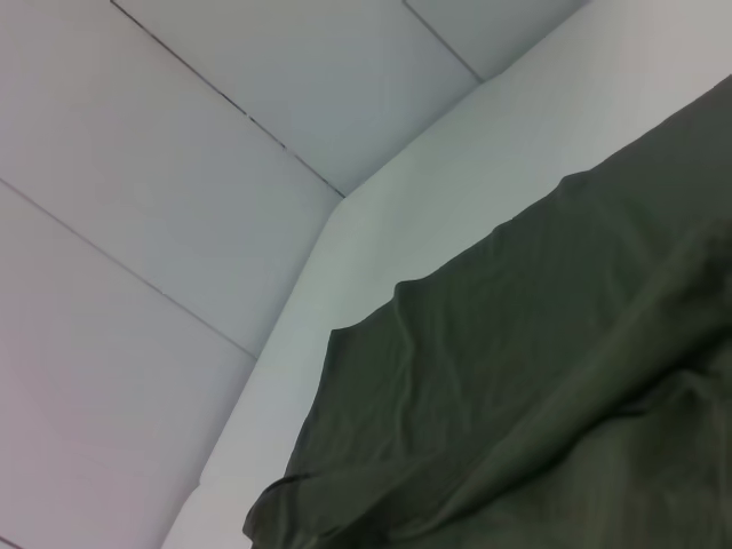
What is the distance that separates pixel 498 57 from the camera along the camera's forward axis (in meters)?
0.990

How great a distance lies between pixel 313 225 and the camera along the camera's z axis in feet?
4.039

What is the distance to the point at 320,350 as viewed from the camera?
855 millimetres

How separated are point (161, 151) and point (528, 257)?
0.719 m

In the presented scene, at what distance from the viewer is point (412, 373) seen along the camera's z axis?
620 mm

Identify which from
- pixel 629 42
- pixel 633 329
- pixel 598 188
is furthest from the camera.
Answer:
pixel 629 42

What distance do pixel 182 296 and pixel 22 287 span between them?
0.213 meters

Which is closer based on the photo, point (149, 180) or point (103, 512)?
point (103, 512)

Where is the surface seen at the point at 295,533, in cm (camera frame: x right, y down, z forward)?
(-6.7, 22.2, 60.3)

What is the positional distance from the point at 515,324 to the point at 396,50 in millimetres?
626

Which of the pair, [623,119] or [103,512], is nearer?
[623,119]

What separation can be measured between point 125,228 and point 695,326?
847mm

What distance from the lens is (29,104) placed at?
1000mm

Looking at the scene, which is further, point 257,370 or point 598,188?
point 257,370

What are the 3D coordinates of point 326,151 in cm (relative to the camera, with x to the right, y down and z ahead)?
(-8.1, -22.1, 121.7)

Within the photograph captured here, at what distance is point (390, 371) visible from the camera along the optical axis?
25.84 inches

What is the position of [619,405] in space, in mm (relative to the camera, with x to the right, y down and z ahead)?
(137, 71, 387)

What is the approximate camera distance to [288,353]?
0.948m

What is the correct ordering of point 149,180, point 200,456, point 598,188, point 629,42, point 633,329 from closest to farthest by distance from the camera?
point 633,329, point 598,188, point 629,42, point 200,456, point 149,180

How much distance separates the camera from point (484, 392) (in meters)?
0.508

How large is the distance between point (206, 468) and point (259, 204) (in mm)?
454

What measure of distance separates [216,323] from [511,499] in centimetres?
71.4

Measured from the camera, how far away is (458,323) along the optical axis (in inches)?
24.03
